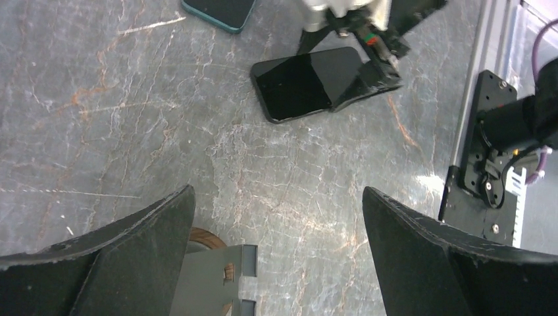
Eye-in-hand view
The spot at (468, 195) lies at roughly 0.369 m from the camera.
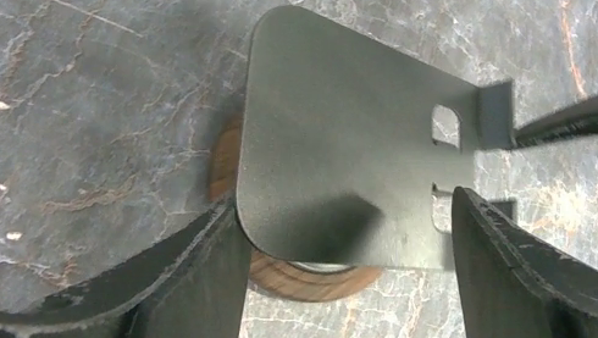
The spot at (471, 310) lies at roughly 0.119 m from the camera.
